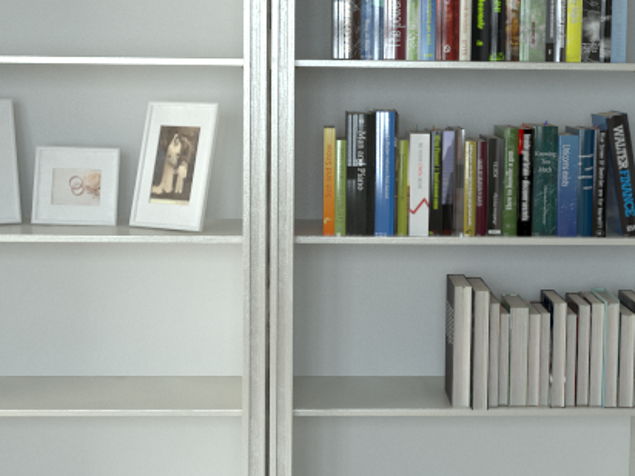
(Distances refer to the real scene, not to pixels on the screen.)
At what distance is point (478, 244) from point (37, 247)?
1.13 metres

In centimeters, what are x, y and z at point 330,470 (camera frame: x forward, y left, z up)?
(358, -4, -60)

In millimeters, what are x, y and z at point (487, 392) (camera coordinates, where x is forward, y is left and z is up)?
(3211, -400, -361)

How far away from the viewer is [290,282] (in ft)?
10.3

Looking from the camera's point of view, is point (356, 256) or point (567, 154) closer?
point (567, 154)

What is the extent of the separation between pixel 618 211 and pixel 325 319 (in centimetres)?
81

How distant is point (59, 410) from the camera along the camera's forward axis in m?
3.22

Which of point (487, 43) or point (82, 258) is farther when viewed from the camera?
point (82, 258)

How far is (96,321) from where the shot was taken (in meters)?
3.53

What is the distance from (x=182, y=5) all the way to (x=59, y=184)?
54cm

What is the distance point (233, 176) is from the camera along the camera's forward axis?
3478 millimetres

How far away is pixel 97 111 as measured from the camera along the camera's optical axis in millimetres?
3454

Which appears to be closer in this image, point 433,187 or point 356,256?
point 433,187

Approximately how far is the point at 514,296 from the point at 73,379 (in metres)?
1.13

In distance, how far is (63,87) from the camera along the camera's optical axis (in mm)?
3445

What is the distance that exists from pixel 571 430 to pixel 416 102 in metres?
0.95

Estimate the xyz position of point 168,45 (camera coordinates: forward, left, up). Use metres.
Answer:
(3.43, 0.37, 0.48)

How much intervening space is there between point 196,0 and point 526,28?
842 mm

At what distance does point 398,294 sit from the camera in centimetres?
352

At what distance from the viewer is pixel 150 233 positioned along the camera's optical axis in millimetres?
3206

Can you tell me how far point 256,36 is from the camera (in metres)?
3.06
